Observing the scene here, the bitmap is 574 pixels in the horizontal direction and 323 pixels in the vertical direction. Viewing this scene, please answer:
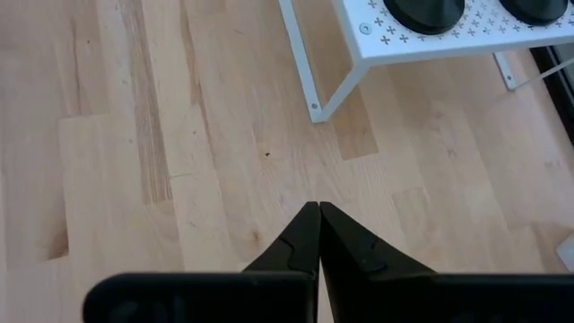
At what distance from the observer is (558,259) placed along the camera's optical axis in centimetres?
36.9

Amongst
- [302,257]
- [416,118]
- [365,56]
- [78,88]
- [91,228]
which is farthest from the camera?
[416,118]

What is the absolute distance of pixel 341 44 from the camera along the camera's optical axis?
1.246 feet

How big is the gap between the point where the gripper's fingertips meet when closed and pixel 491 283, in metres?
0.076

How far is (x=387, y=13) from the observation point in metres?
0.230

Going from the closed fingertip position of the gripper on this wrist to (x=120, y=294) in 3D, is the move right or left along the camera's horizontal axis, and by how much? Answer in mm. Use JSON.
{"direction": "left", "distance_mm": 31}

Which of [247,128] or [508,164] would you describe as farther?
[508,164]

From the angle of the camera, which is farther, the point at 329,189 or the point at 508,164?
the point at 508,164

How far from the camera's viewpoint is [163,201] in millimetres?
289

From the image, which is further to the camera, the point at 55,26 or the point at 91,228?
the point at 55,26

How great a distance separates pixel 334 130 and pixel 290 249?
291 mm

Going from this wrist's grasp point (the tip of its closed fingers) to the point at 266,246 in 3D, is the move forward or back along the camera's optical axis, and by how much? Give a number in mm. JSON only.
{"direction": "forward", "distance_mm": 190}

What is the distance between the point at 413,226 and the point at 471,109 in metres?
0.194

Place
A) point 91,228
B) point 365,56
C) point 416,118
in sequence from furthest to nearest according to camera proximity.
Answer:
point 416,118, point 91,228, point 365,56

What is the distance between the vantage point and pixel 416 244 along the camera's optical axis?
0.334 meters

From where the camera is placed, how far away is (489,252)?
35.1 cm

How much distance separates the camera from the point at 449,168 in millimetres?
369

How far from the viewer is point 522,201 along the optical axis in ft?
1.248

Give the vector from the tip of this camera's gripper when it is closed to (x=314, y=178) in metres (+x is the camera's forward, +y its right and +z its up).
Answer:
(0.218, 0.017, 0.001)

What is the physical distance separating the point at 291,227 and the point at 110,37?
346 millimetres

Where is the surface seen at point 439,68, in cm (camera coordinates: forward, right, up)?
(40.6, 21.1, 13.4)

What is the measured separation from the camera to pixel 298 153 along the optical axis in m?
0.331

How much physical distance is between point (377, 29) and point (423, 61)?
0.714 feet

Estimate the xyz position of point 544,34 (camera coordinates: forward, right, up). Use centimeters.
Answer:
(26.3, 23.4, 11.9)

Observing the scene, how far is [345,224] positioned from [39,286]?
30.2cm

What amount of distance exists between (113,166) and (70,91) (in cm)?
9.2

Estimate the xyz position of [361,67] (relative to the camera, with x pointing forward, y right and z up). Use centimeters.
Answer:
(22.5, 5.6, 7.5)
